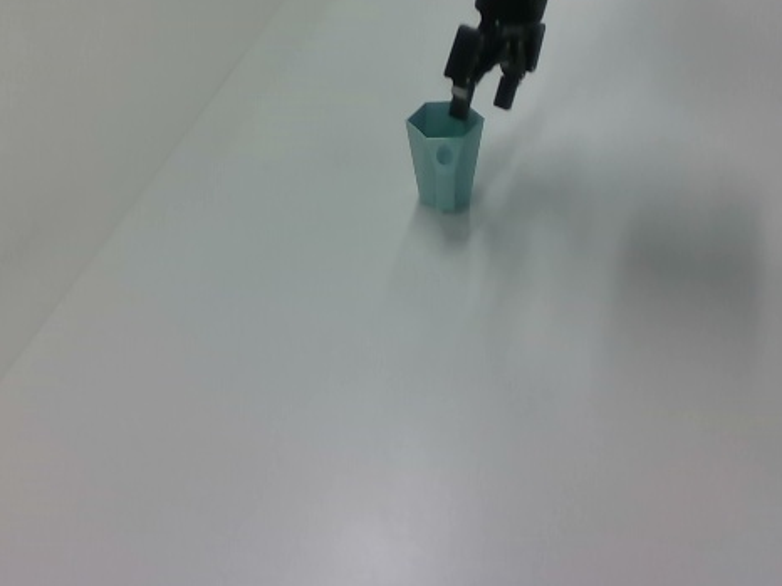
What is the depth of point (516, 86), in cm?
116.6
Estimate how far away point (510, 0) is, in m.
1.068
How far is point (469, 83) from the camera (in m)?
1.094
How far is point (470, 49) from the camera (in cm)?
106.7
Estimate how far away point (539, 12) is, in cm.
108.2
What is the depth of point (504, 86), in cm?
117.6
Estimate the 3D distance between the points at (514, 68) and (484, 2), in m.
0.112
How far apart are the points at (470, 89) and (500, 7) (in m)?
0.092
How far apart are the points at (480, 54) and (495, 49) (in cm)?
2.3
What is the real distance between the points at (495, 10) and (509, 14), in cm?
1.5
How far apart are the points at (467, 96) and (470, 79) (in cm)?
2.2
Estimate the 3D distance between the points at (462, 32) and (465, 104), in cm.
8.1
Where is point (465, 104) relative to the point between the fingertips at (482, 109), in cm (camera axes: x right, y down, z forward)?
-2.6, -0.2, -4.4
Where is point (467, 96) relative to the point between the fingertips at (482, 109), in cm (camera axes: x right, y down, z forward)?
-2.5, -1.1, -4.7
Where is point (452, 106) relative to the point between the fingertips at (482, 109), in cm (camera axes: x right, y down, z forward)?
-4.0, -0.1, -3.9
